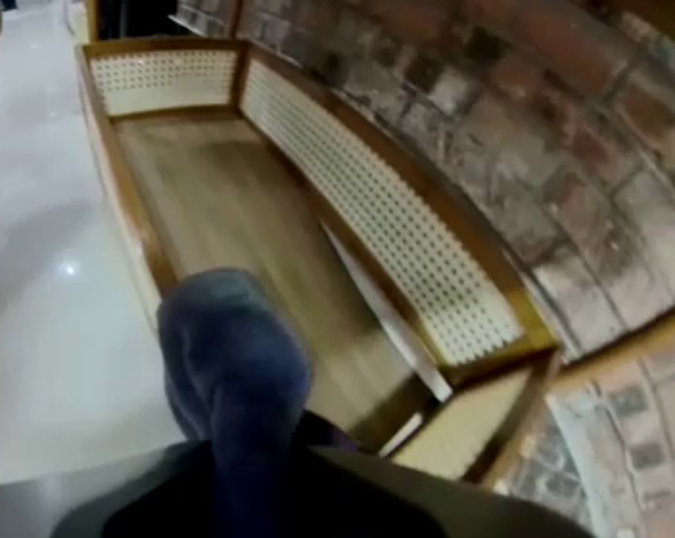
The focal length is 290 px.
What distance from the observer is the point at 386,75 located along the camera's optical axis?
1.296 ft

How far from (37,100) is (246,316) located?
840 millimetres

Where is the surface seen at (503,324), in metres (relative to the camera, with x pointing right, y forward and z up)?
(0.171, 0.292, -0.052)

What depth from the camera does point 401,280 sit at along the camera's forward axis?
0.370m

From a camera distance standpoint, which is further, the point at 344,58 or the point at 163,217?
the point at 344,58

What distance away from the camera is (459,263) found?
1.031 ft

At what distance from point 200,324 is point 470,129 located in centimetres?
38.1

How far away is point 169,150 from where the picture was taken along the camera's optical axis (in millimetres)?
396

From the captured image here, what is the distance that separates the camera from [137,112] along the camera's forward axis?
40.4 centimetres

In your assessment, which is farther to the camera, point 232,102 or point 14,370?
point 232,102

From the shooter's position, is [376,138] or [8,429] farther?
[376,138]

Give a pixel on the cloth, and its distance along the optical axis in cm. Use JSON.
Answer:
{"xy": [232, 403], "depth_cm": 8.4}

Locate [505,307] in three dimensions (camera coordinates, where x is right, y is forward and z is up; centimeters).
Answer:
(17.0, 28.9, -3.4)

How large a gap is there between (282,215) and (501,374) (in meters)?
0.336

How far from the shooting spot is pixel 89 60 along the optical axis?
0.936 ft

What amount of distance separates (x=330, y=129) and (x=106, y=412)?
1.438 ft

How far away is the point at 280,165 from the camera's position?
0.478 meters

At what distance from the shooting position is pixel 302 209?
437mm
